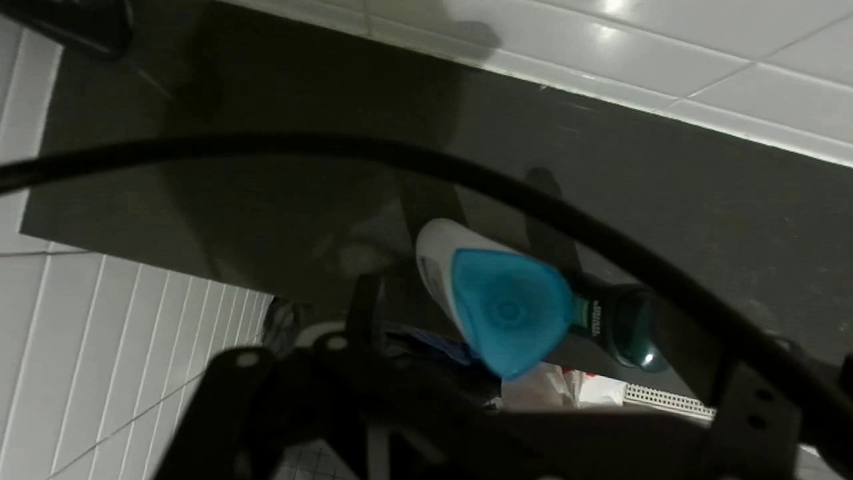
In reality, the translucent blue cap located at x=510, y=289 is 39 millimeters wide.
